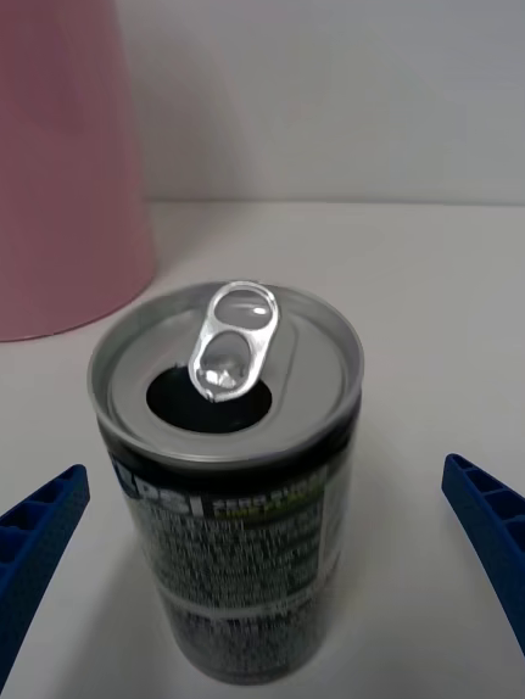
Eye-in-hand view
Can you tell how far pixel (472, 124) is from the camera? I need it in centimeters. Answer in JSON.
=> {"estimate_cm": 35.1}
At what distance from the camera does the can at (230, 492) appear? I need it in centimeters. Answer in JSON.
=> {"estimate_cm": 7.7}
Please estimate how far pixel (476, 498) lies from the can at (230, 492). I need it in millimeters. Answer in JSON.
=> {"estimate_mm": 74}
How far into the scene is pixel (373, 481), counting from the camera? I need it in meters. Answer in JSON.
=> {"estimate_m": 0.184}
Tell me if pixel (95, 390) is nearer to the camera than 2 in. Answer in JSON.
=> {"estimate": false}
